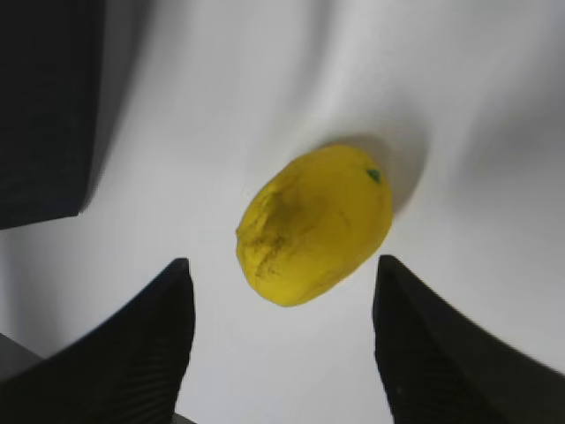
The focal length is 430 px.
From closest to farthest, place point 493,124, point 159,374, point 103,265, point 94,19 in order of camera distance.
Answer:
point 159,374 < point 493,124 < point 94,19 < point 103,265

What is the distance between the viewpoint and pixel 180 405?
27.4cm

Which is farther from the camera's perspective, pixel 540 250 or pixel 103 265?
pixel 103 265

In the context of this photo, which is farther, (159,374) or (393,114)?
(393,114)

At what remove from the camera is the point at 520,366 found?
0.071 m

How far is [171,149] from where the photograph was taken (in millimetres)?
207

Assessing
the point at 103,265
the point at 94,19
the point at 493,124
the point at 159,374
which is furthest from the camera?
the point at 103,265

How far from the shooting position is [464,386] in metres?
0.066

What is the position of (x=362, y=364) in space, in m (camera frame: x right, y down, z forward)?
(0.036, 0.077, 0.201)

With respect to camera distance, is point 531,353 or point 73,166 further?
point 73,166

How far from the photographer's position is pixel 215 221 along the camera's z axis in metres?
0.210

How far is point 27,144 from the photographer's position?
18.7 cm

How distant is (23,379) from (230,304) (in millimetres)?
160

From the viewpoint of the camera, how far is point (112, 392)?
6.7 centimetres

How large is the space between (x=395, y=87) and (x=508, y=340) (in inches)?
4.13

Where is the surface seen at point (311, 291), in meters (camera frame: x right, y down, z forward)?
(0.009, 0.032, 0.147)

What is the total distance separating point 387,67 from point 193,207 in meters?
0.113

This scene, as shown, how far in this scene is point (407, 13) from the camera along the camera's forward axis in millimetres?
144

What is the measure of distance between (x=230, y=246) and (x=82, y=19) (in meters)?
0.119

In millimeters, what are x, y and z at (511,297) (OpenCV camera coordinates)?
(83, 37, 160)

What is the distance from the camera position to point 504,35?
134mm

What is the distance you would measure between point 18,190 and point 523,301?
0.702 feet

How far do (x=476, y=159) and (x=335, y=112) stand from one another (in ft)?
0.174
